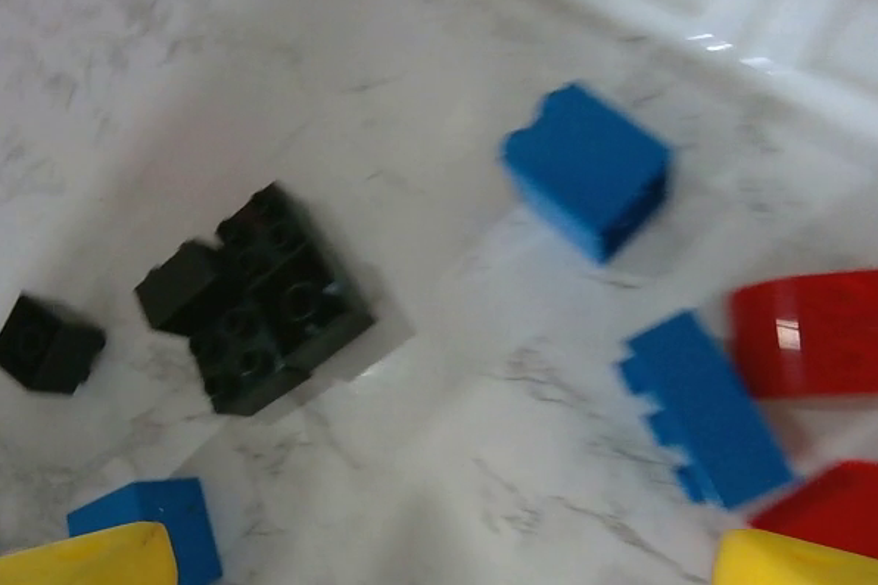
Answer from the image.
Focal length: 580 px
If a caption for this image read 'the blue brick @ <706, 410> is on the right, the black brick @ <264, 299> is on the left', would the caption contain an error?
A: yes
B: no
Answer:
B
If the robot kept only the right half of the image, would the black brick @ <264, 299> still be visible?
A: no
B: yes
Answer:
A
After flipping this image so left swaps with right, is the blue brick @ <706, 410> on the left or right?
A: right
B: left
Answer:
B
